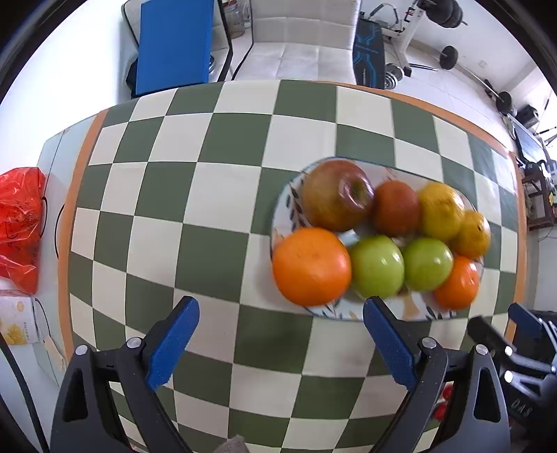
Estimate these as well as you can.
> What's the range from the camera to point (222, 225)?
It's about 22.3cm away.
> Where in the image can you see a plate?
(284, 209)
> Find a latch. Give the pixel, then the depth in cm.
I'd need a view that shows the latch, and this one doesn't.
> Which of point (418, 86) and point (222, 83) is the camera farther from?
Point (418, 86), I'd say.
